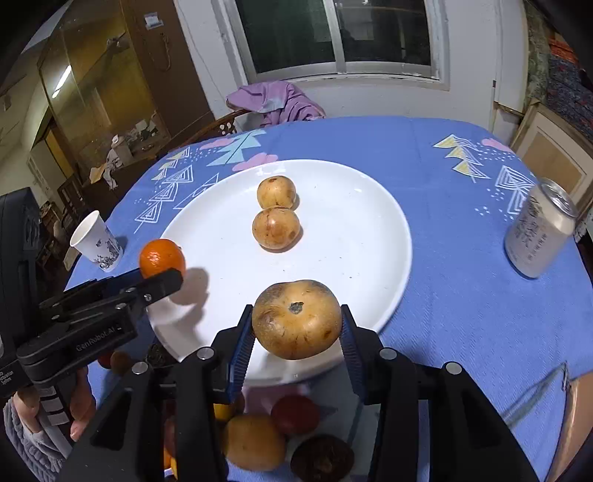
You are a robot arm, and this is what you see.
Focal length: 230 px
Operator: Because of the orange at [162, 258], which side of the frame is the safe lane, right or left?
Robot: Right.
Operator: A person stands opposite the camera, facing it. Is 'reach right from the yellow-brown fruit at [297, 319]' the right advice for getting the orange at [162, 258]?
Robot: Yes.
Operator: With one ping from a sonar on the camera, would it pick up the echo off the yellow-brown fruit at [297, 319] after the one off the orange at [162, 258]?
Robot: No.
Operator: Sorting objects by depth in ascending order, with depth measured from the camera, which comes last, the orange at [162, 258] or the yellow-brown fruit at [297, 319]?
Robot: The orange.
